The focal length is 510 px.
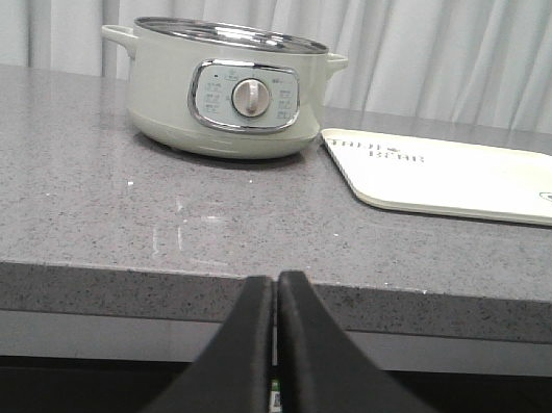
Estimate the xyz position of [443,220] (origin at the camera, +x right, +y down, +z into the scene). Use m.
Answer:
(0.170, 0.014, 0.531)

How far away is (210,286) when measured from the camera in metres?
0.375

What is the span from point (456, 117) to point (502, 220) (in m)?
0.534

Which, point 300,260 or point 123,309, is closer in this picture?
point 123,309

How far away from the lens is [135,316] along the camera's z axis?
1.250 feet

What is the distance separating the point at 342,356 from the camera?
83 millimetres

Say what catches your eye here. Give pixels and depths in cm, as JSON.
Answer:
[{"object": "pot", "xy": [226, 91], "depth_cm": 52.6}]

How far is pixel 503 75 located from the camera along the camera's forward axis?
1.020m

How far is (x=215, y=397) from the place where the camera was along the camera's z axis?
2.81 inches

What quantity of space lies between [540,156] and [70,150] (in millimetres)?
670

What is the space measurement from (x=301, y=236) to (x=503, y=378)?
213 mm

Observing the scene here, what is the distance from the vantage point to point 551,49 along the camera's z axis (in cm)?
98.3

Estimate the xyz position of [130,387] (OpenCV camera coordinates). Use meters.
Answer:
(-0.114, 0.142, 0.415)

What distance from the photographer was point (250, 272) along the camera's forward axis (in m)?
0.381

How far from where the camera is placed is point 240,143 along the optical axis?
0.556m

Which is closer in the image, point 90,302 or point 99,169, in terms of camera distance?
point 90,302

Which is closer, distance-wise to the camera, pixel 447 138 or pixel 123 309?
pixel 123 309

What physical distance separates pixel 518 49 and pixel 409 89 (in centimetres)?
22.7
